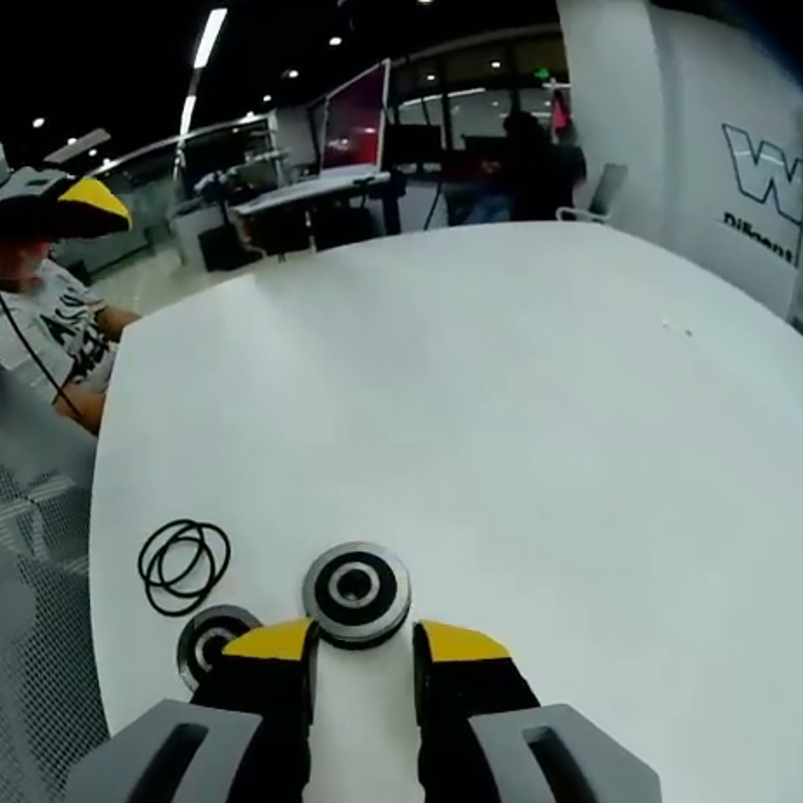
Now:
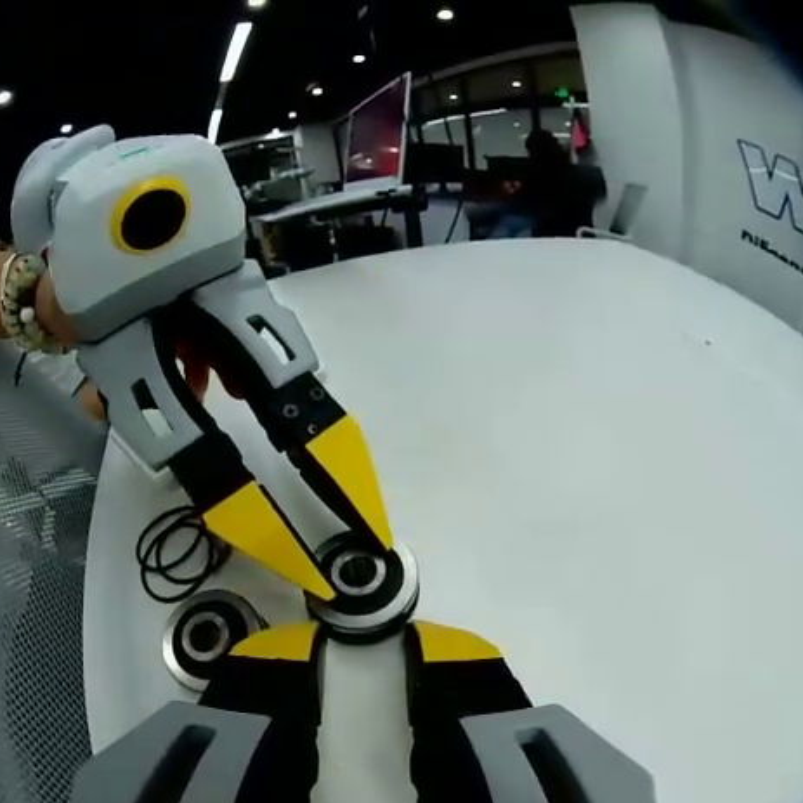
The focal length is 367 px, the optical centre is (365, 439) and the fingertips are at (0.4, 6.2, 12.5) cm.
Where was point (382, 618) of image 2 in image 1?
[378, 627]
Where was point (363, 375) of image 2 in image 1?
[348, 374]
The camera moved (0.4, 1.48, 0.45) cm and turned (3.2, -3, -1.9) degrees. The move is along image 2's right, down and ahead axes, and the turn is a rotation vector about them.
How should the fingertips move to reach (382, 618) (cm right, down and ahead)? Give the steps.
In image 1: (378, 627)
Lens distortion: too large to triangulate
Depth by eye ≈ 11.2 cm
Right of the camera ≈ 0.6 cm
Down from the camera ≈ 5.9 cm
From the fingertips = (right, down, depth) - fingertips = (0.6, 5.9, 11.2) - (0.4, 6.2, 12.5) = (0.2, -0.3, -1.3) cm
Between the fingers? yes
